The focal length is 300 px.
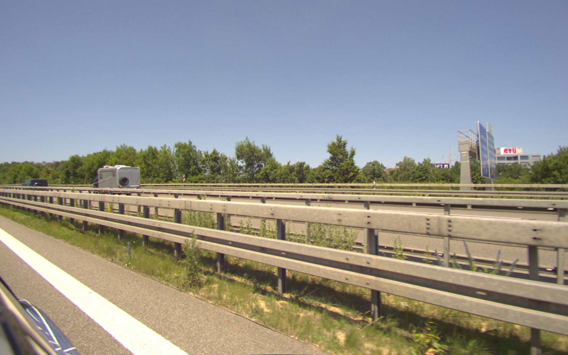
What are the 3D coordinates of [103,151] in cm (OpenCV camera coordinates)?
(-3538, -489, 5916)

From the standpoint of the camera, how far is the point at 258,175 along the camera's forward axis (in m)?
34.5

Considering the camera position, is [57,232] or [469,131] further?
[469,131]

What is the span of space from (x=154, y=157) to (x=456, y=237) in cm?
5055

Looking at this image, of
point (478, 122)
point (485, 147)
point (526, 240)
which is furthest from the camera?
point (485, 147)

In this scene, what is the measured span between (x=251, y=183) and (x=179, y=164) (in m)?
16.1

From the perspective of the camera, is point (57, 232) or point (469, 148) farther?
point (469, 148)

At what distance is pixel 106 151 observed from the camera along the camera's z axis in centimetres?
6515

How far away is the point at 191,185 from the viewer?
125 feet

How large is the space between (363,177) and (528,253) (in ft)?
82.7

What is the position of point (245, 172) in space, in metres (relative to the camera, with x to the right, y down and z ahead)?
(-4.34, -0.49, 38.04)

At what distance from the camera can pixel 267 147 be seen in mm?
35715

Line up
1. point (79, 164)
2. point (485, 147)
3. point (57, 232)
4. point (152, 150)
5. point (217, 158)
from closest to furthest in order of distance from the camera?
point (57, 232), point (485, 147), point (217, 158), point (152, 150), point (79, 164)

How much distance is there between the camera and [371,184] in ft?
75.0

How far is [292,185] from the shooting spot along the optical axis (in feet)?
91.5

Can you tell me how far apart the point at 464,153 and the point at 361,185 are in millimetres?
8995

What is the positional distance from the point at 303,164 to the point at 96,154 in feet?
186

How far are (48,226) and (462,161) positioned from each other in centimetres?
2700

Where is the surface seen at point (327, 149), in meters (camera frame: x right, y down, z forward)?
(4.59, -2.51, 28.51)

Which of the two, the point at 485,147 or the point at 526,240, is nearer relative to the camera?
the point at 526,240

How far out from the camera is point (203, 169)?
46484 mm

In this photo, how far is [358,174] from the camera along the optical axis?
27365 millimetres

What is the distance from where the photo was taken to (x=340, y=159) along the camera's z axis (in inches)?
1083
